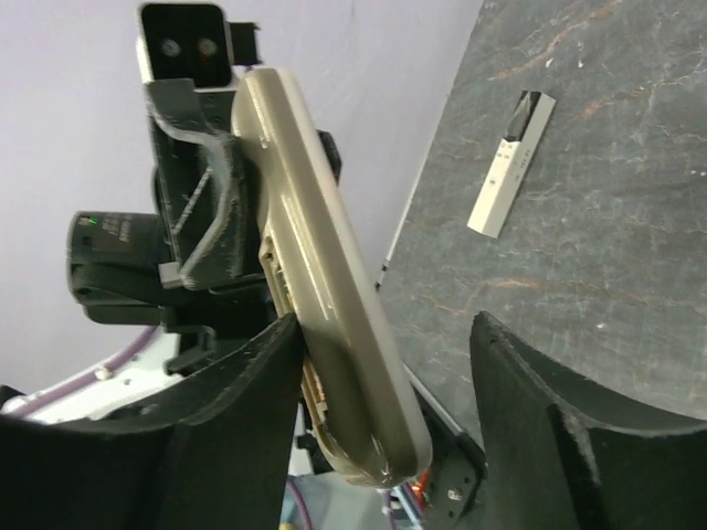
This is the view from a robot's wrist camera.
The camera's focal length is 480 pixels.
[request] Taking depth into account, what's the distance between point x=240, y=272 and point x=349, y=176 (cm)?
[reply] 54.4 centimeters
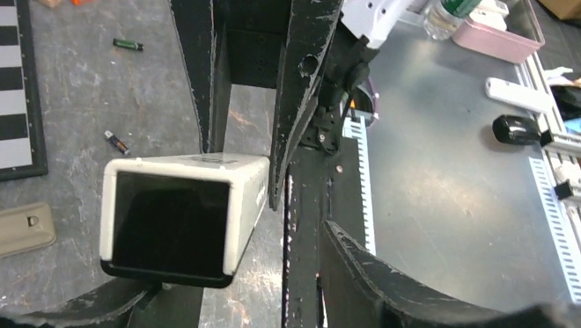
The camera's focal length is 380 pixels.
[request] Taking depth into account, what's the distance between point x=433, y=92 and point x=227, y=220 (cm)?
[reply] 72.8 centimeters
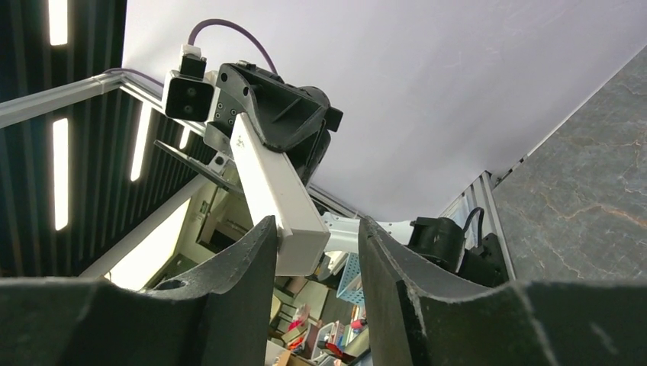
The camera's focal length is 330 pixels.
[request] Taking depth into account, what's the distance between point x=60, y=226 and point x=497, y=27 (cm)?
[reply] 375.4 centimeters
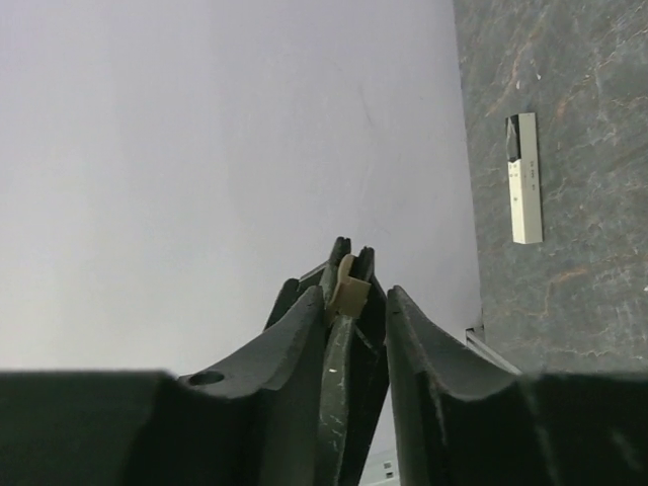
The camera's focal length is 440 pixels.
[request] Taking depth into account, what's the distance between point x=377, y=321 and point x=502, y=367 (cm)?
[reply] 54.5 centimeters
